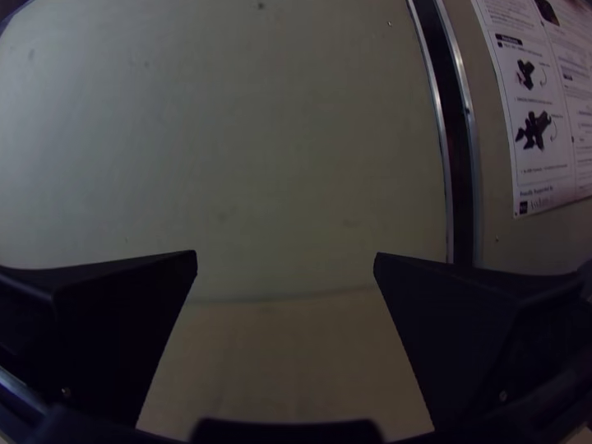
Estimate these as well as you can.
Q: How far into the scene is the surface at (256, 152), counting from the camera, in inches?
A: Approximately 21.8 inches
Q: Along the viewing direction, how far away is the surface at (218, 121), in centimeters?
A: Approximately 54.4 centimeters
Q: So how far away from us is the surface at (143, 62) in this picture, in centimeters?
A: Approximately 51.8 centimeters
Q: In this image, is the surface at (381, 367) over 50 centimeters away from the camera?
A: Nope
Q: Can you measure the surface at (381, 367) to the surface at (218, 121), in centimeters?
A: Approximately 53.1 centimeters
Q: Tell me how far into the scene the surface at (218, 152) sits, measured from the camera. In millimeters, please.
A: Approximately 552 millimeters
